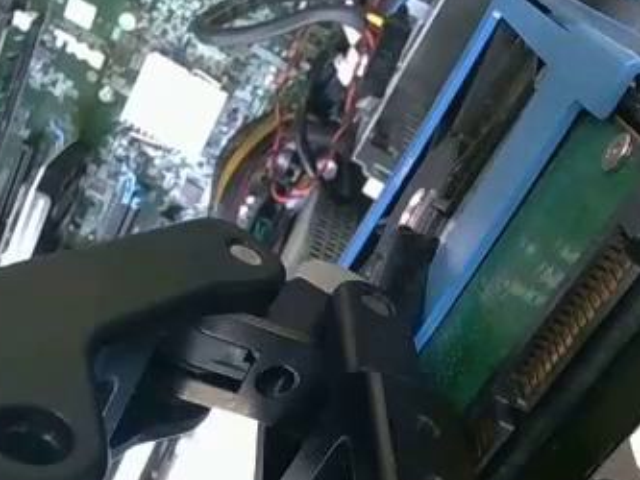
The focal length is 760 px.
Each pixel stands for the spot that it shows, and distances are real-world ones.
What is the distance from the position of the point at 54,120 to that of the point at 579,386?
40.2cm

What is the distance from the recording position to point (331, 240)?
36.8 centimetres

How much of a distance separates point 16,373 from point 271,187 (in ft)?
1.039

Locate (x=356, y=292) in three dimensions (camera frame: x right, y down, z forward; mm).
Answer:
(6, 8, 114)

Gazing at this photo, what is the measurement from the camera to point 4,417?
71 mm

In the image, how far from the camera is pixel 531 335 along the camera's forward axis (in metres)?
0.107

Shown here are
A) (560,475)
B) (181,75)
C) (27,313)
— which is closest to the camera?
(27,313)

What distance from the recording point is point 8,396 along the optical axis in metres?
0.072

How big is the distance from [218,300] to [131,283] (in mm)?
12

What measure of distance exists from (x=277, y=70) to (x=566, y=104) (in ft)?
1.019

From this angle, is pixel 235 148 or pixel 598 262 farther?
pixel 235 148

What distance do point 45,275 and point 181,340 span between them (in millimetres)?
21

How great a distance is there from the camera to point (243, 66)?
0.425 meters

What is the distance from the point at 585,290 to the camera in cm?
10.1

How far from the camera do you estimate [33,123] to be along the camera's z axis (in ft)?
1.485

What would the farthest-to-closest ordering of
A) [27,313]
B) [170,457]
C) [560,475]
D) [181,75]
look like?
[170,457] > [181,75] > [560,475] > [27,313]

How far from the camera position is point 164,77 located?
428 millimetres

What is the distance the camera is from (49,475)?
6.7 centimetres

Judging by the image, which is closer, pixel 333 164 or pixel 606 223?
pixel 606 223

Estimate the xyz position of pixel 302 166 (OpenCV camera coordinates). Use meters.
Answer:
(-0.007, -0.035, 0.380)

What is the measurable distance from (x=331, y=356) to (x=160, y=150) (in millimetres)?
361

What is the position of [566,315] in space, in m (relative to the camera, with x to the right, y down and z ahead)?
(0.034, 0.011, 0.103)

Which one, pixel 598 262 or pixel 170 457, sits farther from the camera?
pixel 170 457
